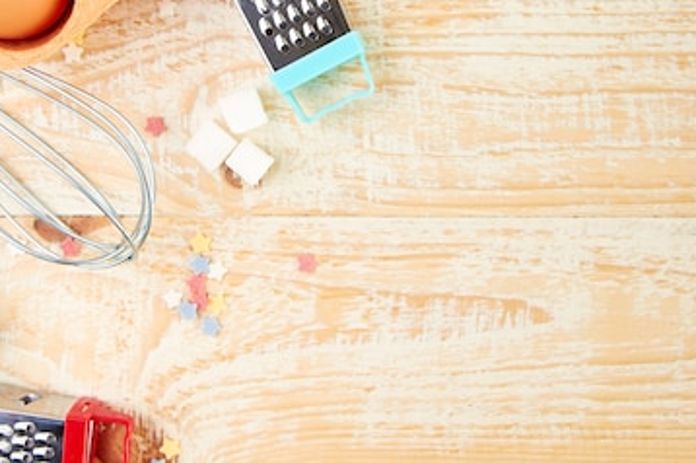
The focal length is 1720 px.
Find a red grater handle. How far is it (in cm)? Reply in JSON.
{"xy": [86, 452], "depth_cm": 56.5}
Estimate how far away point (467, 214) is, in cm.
59.5
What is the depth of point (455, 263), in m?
0.595
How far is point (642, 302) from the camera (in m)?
0.593
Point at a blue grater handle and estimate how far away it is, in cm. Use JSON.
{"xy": [323, 67], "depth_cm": 57.0}
